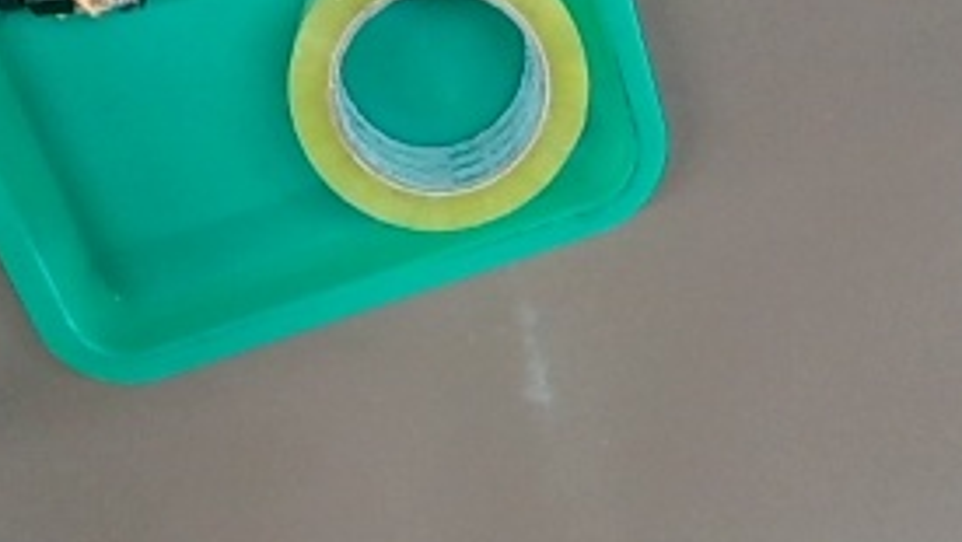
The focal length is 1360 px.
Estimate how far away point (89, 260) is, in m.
0.55
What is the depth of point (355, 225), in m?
0.56
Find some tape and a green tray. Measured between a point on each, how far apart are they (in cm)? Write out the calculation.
Tape: pixel (432, 187), depth ~ 52.2 cm
Green tray: pixel (166, 229), depth ~ 55.4 cm
Difference in the image plane ~ 11.1 cm
Depth difference = 55.4 - 52.2 = 3.2 cm
Total distance = sqrt(difference in the image plane**2 + depth difference**2) = sqrt(11.1**2 + 3.2**2) = 11.6 cm
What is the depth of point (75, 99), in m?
0.53
